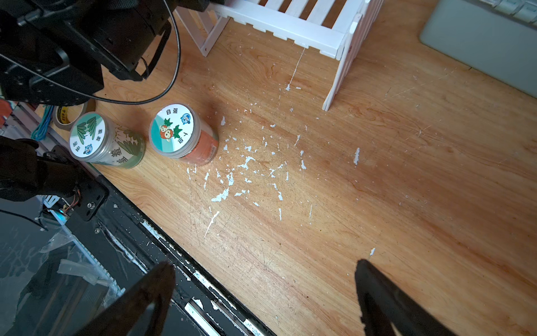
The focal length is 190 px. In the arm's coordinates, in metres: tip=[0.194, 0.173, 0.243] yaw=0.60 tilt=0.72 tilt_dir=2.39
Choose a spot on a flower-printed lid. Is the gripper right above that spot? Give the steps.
Flower-printed lid: at (172, 127)
Where the gripper would land: (289, 229)
Offset right in the image ~ -0.173 m
Offset up in the image ~ 0.145 m
Image right, in the arm's axes = (cos(yaw), sin(yaw)) = (cos(0.60), sin(0.60)) = (0.825, 0.565)
Image up, in the arm's axes = (-sin(yaw), cos(yaw)) = (-0.565, 0.825)
Move = offset right * image right + offset up * image up = -0.173 * (0.825, 0.565) + 0.145 * (-0.565, 0.825) = (-0.225, 0.022) m
Goal = tip + move = (0.194, 0.173) + (-0.225, 0.022) = (-0.031, 0.195) m
Distance to move = sqrt((-0.225)**2 + 0.022**2) = 0.226 m
Lined up (within 0.02 m)? 0.226 >= 0.02, so no
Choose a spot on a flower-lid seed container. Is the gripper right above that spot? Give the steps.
Flower-lid seed container: at (103, 142)
Where the gripper would land: (289, 229)
Offset right in the image ~ -0.304 m
Offset up in the image ~ 0.130 m
Image right, in the arm's axes = (cos(yaw), sin(yaw)) = (cos(0.60), sin(0.60)) = (0.825, 0.565)
Image up, in the arm's axes = (-sin(yaw), cos(yaw)) = (-0.565, 0.825)
Move = offset right * image right + offset up * image up = -0.304 * (0.825, 0.565) + 0.130 * (-0.565, 0.825) = (-0.324, -0.065) m
Goal = tip + move = (0.194, 0.173) + (-0.324, -0.065) = (-0.130, 0.108) m
Distance to move = sqrt((-0.324)**2 + (-0.065)**2) = 0.330 m
Lined up (within 0.02 m)? 0.330 >= 0.02, so no
